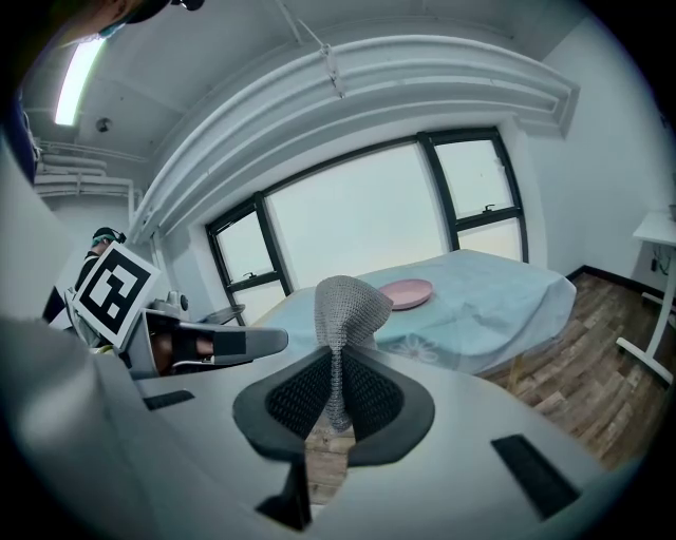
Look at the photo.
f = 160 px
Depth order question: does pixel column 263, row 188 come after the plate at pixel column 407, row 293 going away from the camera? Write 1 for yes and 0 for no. 1
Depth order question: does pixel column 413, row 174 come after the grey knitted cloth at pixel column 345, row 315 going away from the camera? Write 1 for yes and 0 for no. 1
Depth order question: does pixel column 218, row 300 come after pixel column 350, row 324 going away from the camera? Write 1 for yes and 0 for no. 1
